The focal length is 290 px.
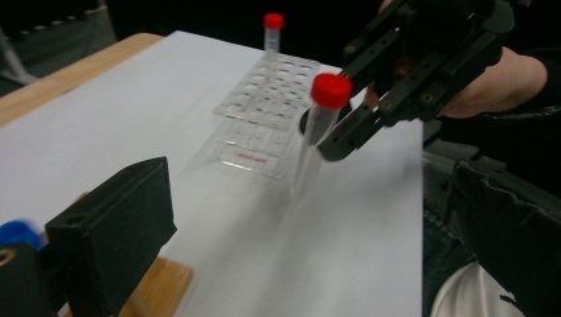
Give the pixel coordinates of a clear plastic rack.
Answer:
(265, 112)

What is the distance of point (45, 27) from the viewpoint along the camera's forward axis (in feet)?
6.25

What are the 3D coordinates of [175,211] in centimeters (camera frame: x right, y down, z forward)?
(-10.5, 5.3, 28.5)

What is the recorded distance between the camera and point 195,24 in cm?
121.1

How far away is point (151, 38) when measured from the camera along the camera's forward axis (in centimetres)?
60.9

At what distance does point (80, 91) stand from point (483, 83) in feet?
1.60

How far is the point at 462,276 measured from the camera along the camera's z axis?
0.29 metres

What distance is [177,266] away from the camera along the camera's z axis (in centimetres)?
23.0

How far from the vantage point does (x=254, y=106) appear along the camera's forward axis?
303mm

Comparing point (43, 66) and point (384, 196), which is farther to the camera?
point (43, 66)

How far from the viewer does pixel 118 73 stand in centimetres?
46.1

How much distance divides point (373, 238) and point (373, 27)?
0.19 metres

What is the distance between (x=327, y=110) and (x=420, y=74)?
0.06 meters

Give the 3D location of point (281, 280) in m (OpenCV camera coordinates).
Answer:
(0.001, 0.104, 0.244)

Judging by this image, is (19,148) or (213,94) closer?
(19,148)

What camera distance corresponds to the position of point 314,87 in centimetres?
15.3

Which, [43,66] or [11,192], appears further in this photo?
[43,66]

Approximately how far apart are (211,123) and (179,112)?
0.166 ft
